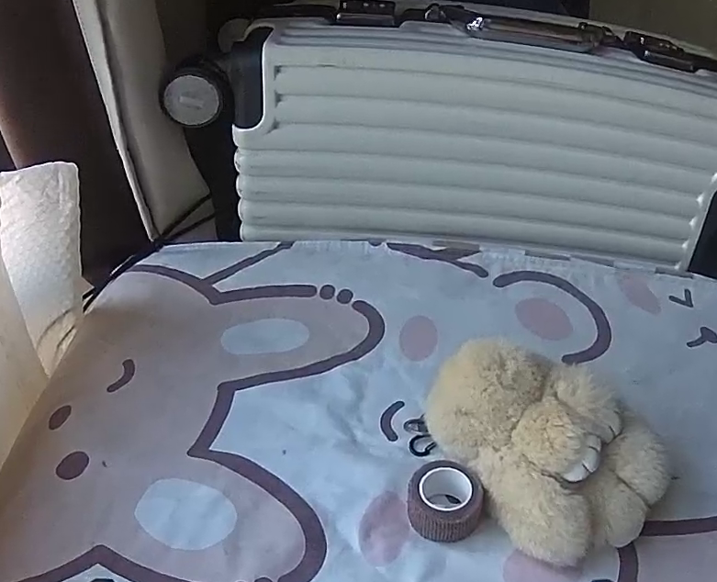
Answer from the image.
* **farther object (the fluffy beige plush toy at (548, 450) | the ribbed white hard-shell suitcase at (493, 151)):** The ribbed white hard-shell suitcase
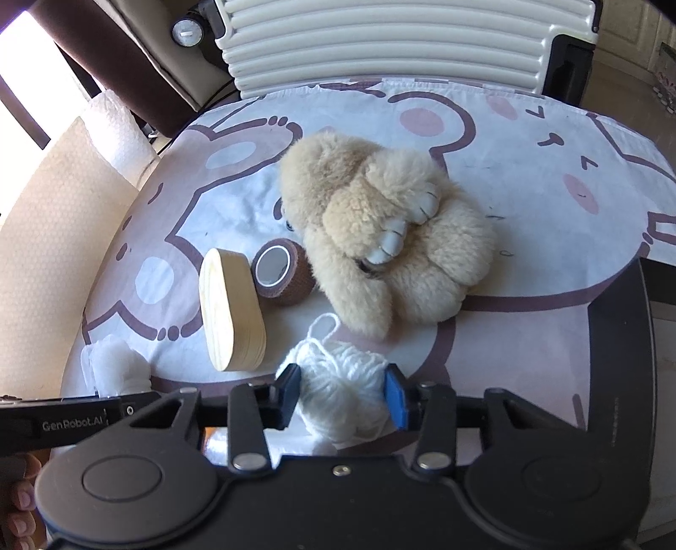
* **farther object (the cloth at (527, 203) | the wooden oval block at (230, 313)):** The cloth
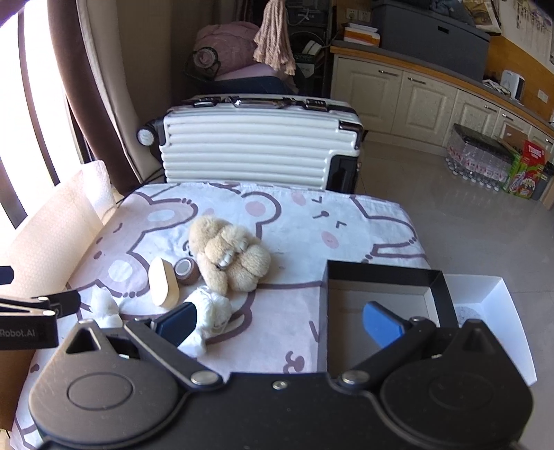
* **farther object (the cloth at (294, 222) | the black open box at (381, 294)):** The cloth
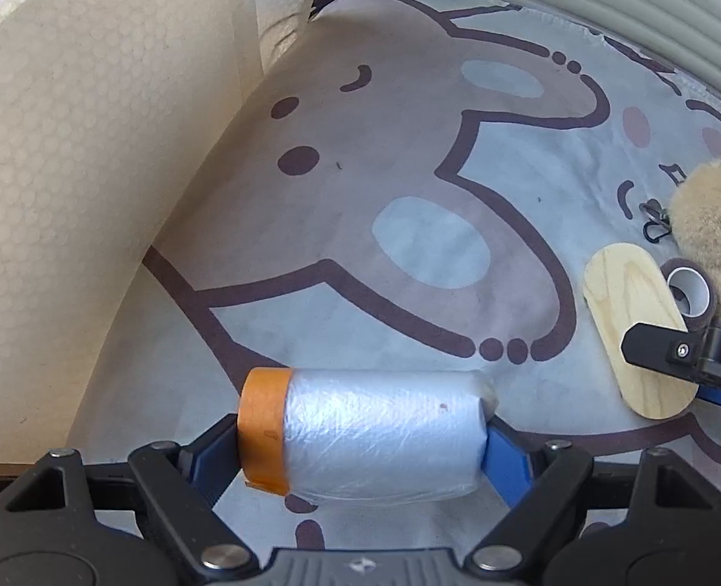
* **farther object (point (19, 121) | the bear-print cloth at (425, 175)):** The bear-print cloth at (425, 175)
